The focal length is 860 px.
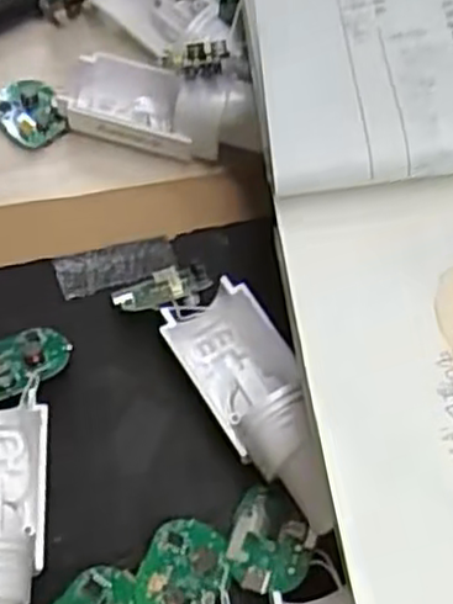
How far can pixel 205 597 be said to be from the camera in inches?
10.40

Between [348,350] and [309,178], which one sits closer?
[348,350]

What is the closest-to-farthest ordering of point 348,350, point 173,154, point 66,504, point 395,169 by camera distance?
point 348,350, point 395,169, point 66,504, point 173,154

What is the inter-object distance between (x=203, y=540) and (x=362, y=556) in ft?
0.264

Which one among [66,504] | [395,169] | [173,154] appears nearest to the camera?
[395,169]

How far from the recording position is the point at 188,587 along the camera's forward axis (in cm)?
26.7

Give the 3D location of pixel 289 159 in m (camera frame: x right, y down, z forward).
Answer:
(0.020, -0.045, 0.271)

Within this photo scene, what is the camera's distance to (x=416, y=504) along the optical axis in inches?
8.30

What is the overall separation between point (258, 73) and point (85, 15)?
13.0 centimetres

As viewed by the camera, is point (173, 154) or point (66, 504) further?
point (173, 154)

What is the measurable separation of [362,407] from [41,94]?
215 mm

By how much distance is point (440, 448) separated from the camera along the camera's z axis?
0.215m

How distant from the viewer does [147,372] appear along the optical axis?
12.03 inches

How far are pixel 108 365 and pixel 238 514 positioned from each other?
0.235ft

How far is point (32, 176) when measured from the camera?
0.354m

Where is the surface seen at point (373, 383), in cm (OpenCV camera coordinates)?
(3.9, 2.2, 23.1)

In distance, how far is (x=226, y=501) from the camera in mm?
288

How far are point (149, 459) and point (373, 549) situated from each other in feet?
0.363

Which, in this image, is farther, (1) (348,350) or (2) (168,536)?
(2) (168,536)

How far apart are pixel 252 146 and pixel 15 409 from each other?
0.141 metres

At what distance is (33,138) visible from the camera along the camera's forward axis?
0.362 m

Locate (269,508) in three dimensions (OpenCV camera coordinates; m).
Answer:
(0.014, 0.068, 0.281)

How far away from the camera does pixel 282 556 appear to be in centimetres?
27.2
